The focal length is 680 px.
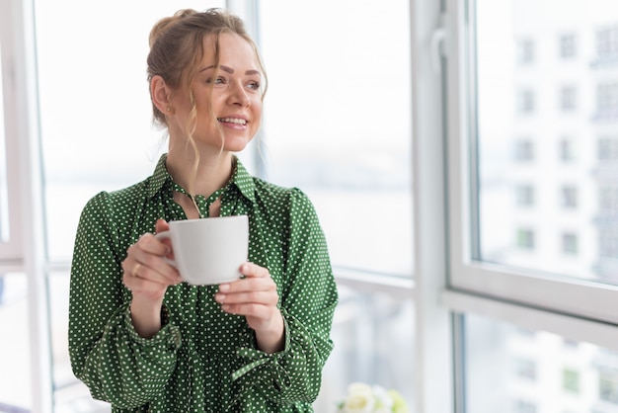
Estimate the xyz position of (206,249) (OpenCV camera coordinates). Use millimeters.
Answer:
(-124, 52, 833)

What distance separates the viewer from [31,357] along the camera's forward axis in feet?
7.23

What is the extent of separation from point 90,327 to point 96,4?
150 cm

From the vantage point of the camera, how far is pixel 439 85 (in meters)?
1.68

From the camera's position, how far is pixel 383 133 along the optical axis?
1882mm

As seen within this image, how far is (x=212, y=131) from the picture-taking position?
105 cm

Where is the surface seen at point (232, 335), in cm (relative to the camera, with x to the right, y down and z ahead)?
(-12, 21, 110)

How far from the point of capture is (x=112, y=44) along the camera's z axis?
89.0 inches

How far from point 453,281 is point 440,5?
2.23 ft

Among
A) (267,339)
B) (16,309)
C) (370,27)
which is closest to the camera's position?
(267,339)

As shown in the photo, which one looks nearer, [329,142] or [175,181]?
[175,181]

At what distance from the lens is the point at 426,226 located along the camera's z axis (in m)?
1.68

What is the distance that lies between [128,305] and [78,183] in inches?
53.6

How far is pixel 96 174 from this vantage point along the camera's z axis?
231 cm

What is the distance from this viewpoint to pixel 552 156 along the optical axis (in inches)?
57.9

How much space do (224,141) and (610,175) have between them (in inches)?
30.3

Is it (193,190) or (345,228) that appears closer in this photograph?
(193,190)

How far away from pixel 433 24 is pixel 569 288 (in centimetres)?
71

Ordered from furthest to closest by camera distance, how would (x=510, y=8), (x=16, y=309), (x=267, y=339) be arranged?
(x=16, y=309) > (x=510, y=8) > (x=267, y=339)

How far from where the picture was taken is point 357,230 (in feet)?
6.64

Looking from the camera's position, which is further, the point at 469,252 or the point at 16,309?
the point at 16,309

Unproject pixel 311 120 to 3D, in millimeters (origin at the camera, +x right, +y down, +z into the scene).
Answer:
(8, -273, 2166)

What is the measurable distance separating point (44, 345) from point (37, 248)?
32 cm
